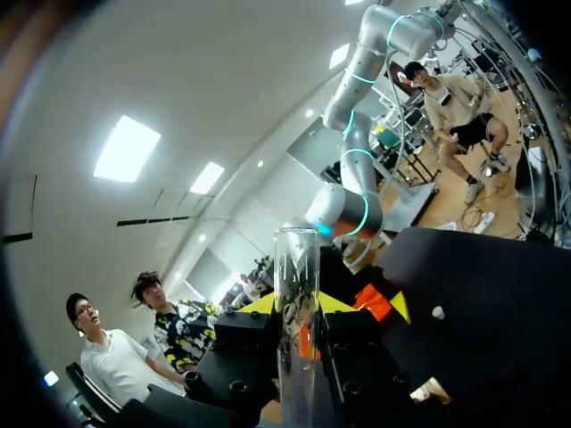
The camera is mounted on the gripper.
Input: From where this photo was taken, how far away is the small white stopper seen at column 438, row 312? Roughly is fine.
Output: approx. 25 centimetres
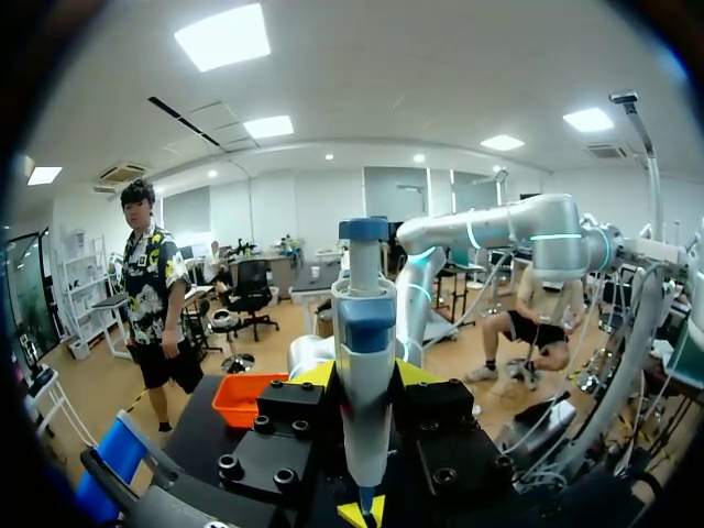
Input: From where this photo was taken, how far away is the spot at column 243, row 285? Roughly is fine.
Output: approx. 295 centimetres
